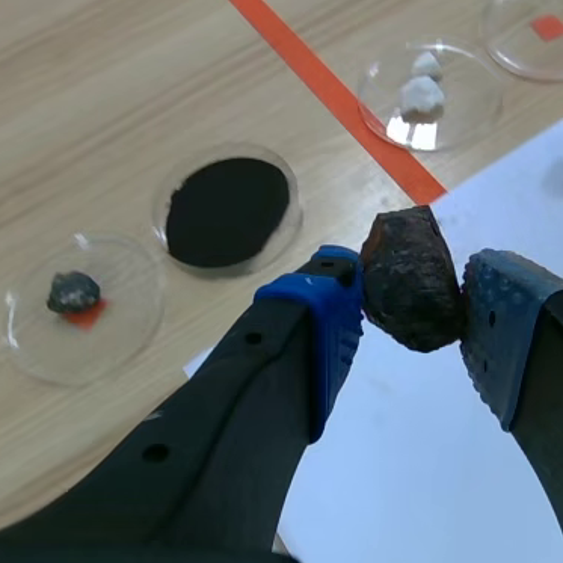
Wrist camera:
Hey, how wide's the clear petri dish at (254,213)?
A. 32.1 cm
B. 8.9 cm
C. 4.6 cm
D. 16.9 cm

B

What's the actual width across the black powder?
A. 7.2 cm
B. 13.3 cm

A

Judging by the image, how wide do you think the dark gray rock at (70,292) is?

2.6 cm

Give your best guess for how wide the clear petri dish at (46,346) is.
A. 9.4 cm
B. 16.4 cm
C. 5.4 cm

A

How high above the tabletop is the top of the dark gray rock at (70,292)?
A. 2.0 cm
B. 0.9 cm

A

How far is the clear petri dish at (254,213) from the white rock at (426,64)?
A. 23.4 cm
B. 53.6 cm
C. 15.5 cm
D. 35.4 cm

C

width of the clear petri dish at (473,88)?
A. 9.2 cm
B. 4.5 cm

A

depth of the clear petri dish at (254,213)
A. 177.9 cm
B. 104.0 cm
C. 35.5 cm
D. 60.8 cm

C

